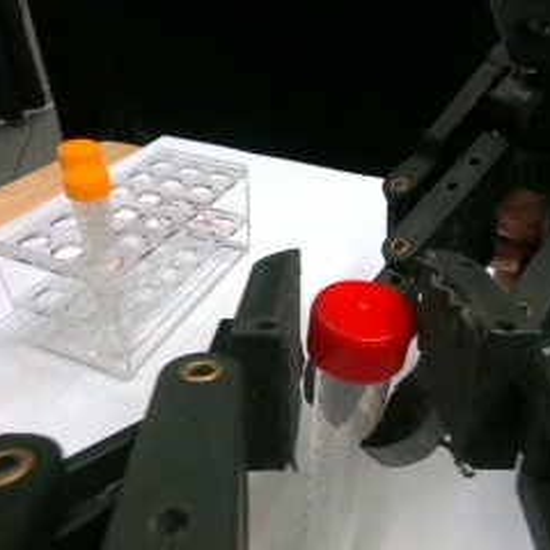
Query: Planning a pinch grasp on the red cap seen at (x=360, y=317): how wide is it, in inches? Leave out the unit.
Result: 0.8
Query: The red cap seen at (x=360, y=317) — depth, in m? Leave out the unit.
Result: 0.100
